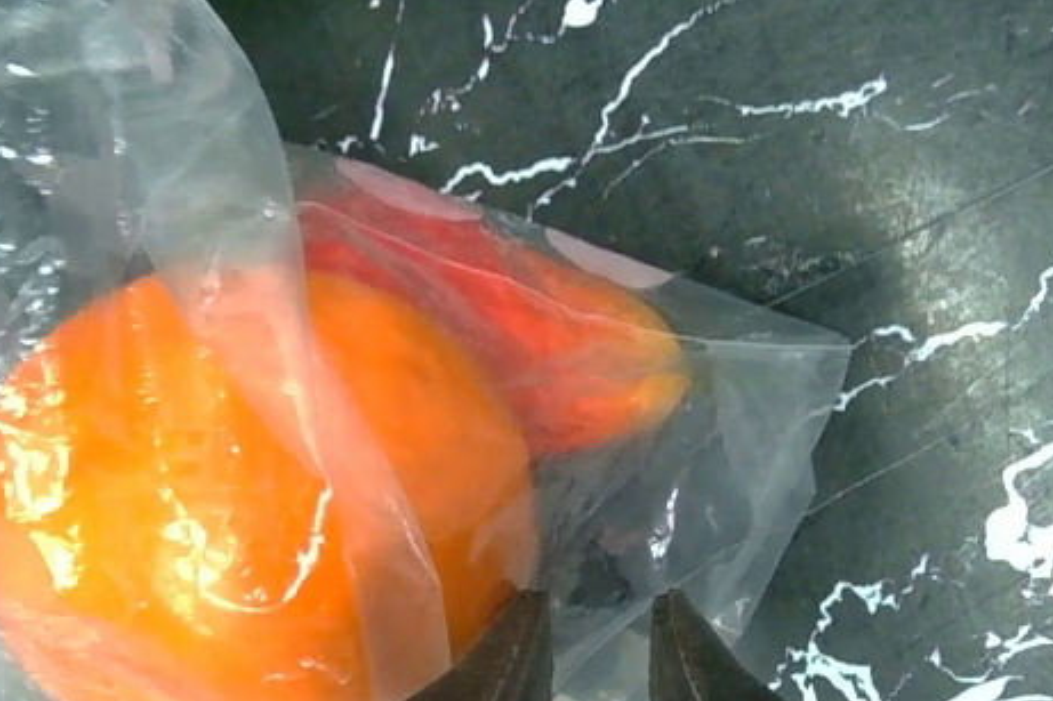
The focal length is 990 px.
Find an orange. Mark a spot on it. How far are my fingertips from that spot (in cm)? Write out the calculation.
Where the fingertips would meet: at (596, 607), depth ≈ 14.9 cm
Orange: at (186, 574), depth ≈ 11.9 cm
Ahead = object depth − fingertip depth = 11.9 − 14.9 = -3.0 cm
Right of the fingertips ≈ -4.9 cm
Down from the fingertips ≈ -0.8 cm
Total distance = √(ahead² + right² + down²) = √((-3.0)² + (-4.9)² + (-0.8)²) = 5.8 cm
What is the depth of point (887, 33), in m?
0.183
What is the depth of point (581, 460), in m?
0.157
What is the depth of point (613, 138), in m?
0.196
